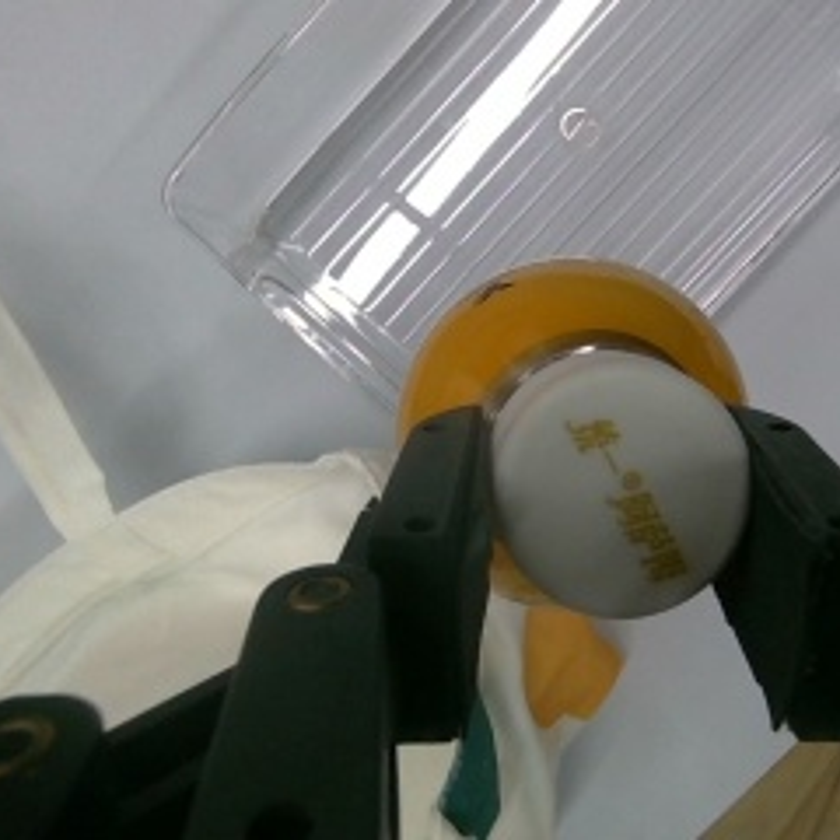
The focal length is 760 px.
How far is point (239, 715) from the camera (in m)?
0.056
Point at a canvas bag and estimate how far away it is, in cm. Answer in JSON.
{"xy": [117, 621], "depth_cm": 29.9}
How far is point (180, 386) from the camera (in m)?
0.325
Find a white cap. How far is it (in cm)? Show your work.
Position in the image: (617, 446)
Endpoints: (621, 351), (621, 617)
Size in the image = 617 − 351 = 266 px
Physical size ≈ 3.2 cm
Distance = focal length × physical size / size in the image = 760 × 3.2 / 266 = 9.1 cm
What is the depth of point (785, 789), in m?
0.403
